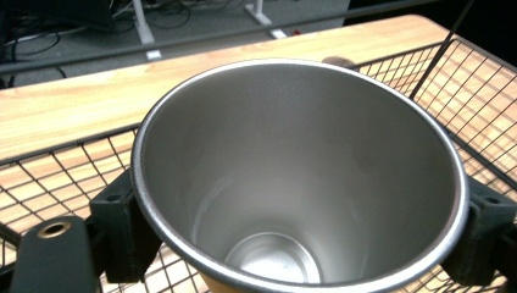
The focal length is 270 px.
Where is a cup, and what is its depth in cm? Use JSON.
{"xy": [299, 177], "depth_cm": 12.2}
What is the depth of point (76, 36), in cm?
148.2
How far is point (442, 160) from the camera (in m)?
0.065
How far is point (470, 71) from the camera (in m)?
0.360
